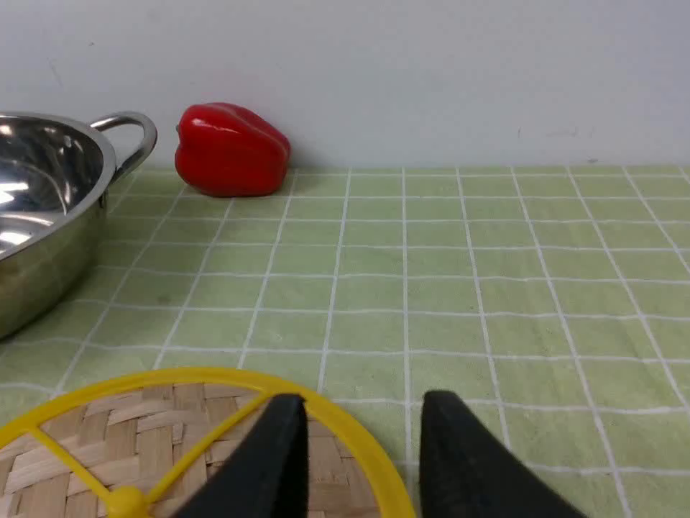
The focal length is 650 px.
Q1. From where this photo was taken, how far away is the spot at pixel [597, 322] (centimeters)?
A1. 35.3 centimeters.

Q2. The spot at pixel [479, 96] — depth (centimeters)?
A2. 49.1 centimeters.

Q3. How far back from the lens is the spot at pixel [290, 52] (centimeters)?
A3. 48.1 centimeters.

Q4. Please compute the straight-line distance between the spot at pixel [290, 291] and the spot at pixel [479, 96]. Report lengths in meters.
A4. 0.218 meters.

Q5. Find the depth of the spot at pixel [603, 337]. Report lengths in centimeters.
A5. 34.3 centimeters.

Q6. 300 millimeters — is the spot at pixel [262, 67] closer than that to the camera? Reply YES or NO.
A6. NO.

